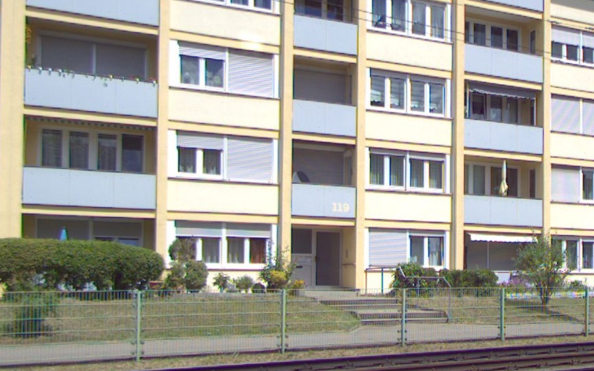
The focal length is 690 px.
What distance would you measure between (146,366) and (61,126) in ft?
43.3

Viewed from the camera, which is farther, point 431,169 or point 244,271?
point 431,169

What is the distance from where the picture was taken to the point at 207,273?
2169cm

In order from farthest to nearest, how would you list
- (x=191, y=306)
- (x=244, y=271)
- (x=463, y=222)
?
(x=463, y=222) > (x=244, y=271) > (x=191, y=306)

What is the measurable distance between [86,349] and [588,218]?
20177mm

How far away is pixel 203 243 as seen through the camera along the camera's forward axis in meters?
22.3

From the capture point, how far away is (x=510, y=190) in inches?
1061

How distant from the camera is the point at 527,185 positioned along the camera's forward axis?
26.2 metres

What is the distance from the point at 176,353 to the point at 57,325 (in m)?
3.86

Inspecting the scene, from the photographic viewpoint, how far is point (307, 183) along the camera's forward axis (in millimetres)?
22632

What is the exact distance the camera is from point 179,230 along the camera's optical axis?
72.4ft

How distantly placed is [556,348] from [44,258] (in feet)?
41.9

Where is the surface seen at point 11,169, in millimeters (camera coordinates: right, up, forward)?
(-7582, 342, 20411)

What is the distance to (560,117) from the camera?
25982mm

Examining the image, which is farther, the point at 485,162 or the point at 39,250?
the point at 485,162

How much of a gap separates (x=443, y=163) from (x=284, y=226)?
20.7ft

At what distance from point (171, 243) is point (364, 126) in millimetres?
7632

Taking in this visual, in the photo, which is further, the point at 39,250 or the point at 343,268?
the point at 343,268

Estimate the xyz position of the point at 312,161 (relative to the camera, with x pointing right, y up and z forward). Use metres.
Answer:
(0.58, 0.78, 23.93)

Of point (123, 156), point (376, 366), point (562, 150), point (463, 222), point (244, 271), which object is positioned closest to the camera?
point (376, 366)

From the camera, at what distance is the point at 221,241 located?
22.1m

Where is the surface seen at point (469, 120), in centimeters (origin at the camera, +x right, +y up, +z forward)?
(624, 229, 2455)

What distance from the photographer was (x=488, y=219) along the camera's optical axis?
2437 centimetres
